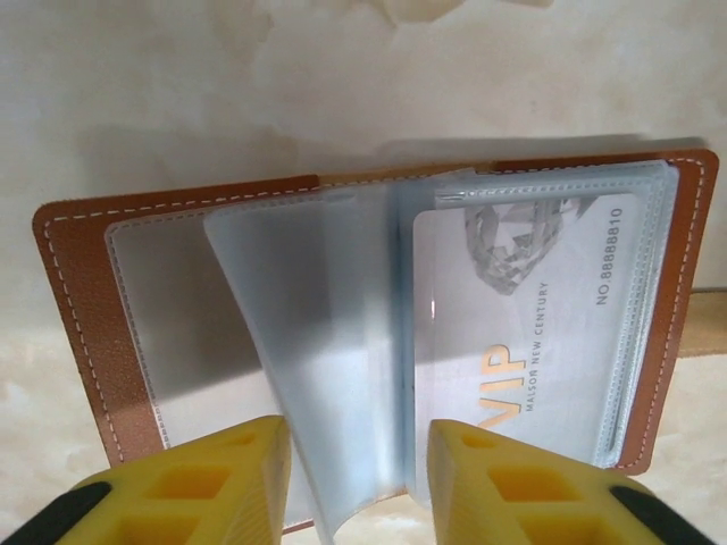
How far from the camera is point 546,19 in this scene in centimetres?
10.0

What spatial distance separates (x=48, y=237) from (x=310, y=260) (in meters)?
0.053

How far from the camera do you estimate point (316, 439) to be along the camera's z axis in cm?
11.5

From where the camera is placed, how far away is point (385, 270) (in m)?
0.104

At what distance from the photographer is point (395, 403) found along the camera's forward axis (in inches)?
4.69

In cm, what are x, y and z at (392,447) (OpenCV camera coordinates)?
(1.0, 4.8, 12.5)

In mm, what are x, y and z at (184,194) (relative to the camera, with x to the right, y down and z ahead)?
(-41, -20, 106)

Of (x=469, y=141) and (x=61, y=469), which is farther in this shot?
(x=61, y=469)

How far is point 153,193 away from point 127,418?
0.176ft

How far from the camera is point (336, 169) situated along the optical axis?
0.355 feet

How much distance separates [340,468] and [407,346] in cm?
4.0

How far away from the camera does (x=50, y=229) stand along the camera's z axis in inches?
3.46

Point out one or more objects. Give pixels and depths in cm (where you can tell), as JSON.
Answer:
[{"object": "clear sleeve", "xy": [307, 341]}, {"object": "pale credit card", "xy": [533, 328], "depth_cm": 11.3}, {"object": "open wallet", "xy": [80, 328], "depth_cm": 9.5}]

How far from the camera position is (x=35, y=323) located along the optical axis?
0.116m

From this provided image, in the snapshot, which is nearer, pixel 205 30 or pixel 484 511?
pixel 484 511

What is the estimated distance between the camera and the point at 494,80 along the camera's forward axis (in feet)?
0.340

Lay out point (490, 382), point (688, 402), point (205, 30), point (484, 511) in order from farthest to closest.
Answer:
point (688, 402), point (490, 382), point (205, 30), point (484, 511)
